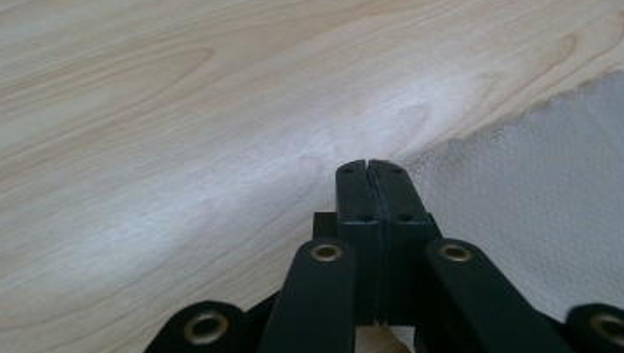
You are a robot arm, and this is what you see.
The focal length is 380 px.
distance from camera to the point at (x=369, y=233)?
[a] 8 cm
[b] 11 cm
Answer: [a] 8 cm
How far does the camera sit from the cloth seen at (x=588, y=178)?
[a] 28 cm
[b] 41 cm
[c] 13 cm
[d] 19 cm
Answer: [c] 13 cm
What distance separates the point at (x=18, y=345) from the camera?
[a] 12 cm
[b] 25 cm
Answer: [a] 12 cm
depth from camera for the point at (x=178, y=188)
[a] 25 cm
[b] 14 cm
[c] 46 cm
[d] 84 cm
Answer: [b] 14 cm
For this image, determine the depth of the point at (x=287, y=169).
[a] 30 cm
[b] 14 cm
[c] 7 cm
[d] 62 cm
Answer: [b] 14 cm
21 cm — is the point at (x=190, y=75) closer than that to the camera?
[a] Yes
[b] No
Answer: [a] Yes
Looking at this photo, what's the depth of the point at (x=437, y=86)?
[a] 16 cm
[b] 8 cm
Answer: [a] 16 cm
